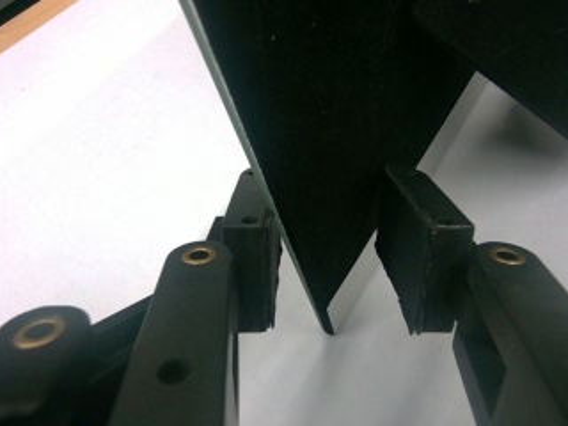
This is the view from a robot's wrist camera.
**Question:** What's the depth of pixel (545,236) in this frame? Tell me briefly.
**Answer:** Its depth is about 136 millimetres.

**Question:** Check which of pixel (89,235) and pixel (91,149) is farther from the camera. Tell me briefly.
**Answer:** Pixel (91,149).

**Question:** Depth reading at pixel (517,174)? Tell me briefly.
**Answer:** Pixel (517,174) sits about 152 millimetres away.

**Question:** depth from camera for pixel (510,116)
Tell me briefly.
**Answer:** 170 millimetres, roughly.

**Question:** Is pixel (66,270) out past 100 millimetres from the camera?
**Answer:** Yes

